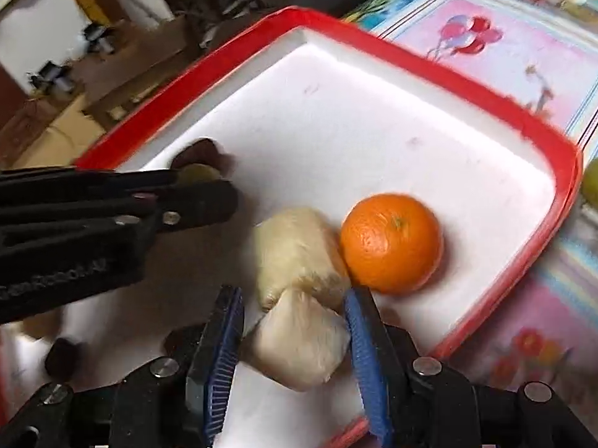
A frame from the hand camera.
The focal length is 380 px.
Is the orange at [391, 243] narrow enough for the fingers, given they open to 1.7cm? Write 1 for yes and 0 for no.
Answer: 0
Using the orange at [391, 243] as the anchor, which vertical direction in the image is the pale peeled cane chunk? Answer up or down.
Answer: down
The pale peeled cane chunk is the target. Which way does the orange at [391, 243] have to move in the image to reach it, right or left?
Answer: left
